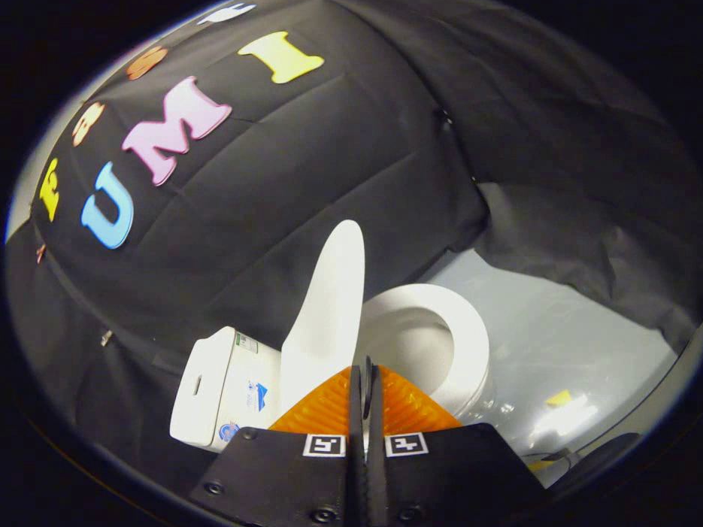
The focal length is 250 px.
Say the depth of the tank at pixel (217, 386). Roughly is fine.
Approx. 37 cm.
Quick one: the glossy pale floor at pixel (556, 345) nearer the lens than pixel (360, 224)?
Yes.
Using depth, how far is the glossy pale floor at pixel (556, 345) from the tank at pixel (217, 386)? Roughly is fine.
Approx. 79 cm.
